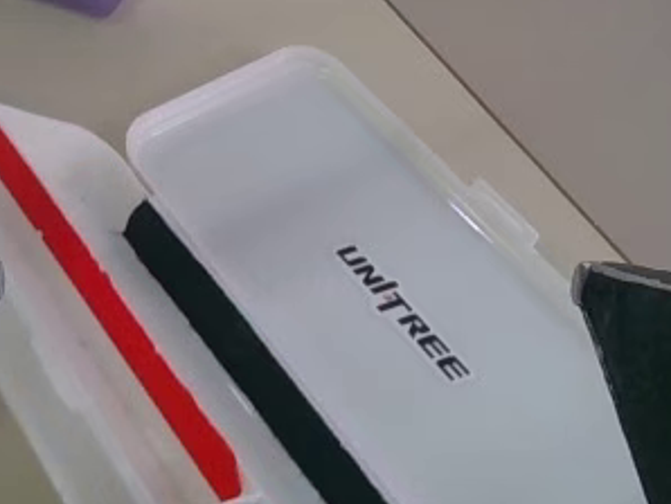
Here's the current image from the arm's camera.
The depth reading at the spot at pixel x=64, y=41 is 313 millimeters.
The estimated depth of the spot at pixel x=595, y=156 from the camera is 325 millimeters.
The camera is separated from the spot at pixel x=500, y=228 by 296 millimeters.
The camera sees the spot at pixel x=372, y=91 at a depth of 326 millimeters.
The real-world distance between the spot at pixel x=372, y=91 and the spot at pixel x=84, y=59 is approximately 105 millimeters.
